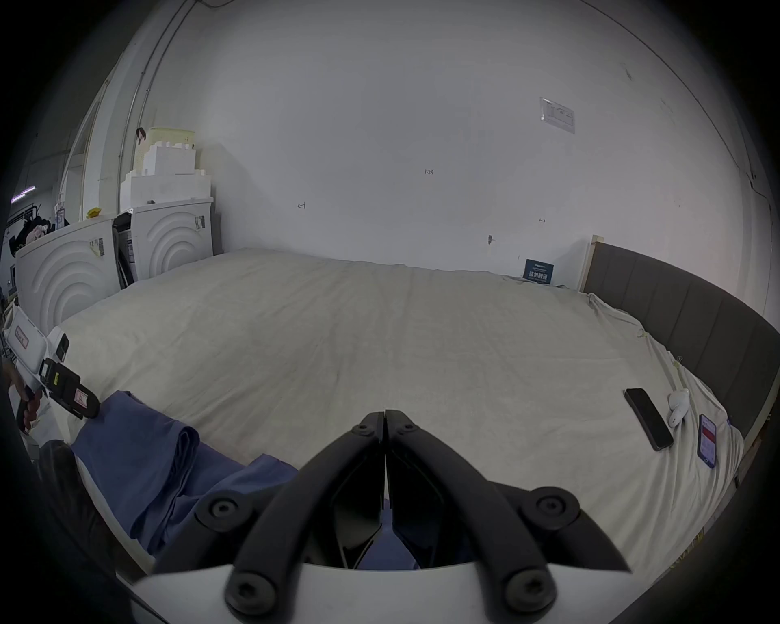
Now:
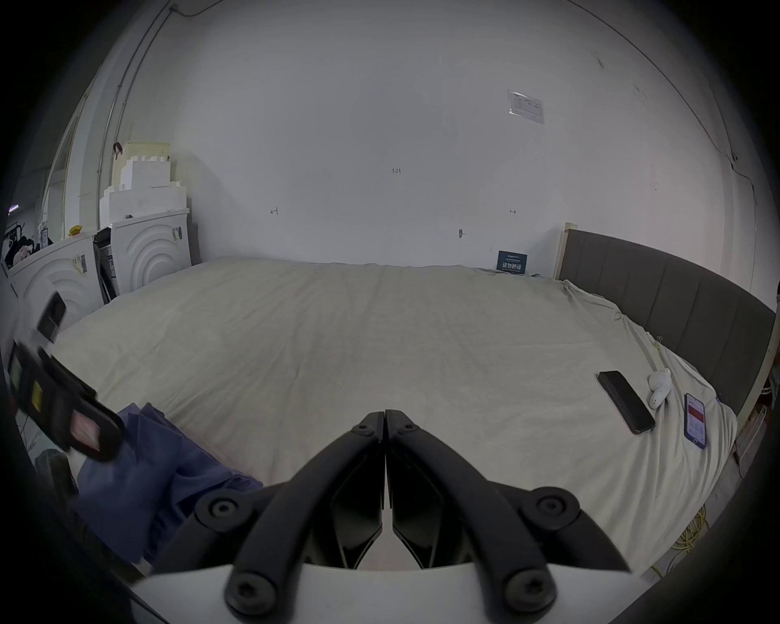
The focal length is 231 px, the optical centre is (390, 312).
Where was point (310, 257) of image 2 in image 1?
[336, 254]
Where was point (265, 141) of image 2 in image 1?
[295, 134]
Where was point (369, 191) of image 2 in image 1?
[400, 191]
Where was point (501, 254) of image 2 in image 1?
[528, 262]
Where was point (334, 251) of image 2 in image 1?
[361, 249]
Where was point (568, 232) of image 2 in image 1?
[595, 244]
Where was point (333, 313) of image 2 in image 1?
[368, 314]
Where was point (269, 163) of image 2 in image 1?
[298, 156]
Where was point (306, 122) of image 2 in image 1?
[338, 117]
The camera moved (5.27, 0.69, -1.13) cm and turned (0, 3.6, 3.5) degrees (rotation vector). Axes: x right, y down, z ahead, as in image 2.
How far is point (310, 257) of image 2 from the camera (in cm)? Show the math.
In image 1: (336, 254)
Lens distortion: small
Corrected for the turn = (336, 254) rotated by (0, -3.6, -3.5) degrees = (317, 257)
Shift in x = 317 − 310 = 7 px, too small to triangulate
Depth ≈ 116.9 cm
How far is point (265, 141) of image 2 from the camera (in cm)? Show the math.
In image 1: (295, 134)
Lens distortion: too large to triangulate
Depth ≈ 91.1 cm
